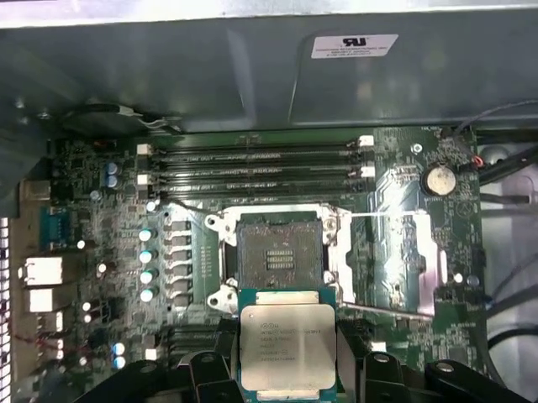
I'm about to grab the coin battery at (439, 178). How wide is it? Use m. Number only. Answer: 0.024
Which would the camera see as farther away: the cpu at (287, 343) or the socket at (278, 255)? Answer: socket
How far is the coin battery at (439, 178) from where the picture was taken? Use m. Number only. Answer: 0.230
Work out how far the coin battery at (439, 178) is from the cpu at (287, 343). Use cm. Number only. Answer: 15.8
